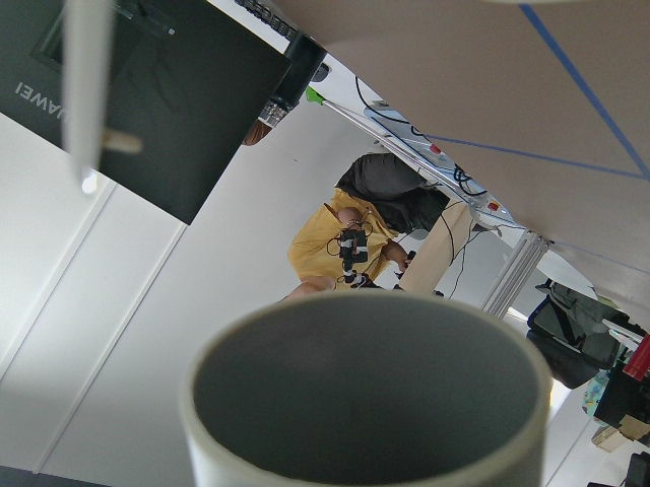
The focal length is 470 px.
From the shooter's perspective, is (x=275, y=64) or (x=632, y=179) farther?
(x=275, y=64)

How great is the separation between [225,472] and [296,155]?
2.77 metres

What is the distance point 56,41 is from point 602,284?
124.1cm

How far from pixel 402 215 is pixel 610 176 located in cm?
155.3

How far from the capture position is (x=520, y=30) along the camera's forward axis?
1.306 feet

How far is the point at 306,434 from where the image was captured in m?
0.15

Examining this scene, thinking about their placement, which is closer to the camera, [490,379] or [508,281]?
[490,379]

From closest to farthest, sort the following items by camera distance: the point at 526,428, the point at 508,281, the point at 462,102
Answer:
the point at 526,428
the point at 462,102
the point at 508,281

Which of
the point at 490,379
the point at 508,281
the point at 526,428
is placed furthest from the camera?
the point at 508,281

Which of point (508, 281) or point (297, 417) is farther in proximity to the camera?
point (508, 281)

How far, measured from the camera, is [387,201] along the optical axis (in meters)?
2.07

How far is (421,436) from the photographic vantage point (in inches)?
5.95

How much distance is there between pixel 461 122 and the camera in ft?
2.23

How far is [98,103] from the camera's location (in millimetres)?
721

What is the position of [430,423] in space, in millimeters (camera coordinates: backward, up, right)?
(-150, -58, 33)

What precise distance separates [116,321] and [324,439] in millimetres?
2851

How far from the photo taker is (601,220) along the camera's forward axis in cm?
72.5

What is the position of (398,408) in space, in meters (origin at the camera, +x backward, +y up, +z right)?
(-0.152, -0.054, 0.023)

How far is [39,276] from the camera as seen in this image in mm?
2509

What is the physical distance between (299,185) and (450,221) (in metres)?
1.28

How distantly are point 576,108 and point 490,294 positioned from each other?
63.9cm

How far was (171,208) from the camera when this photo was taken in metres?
0.75

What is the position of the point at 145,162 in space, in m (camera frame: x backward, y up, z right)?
(-0.737, 0.124, -0.283)
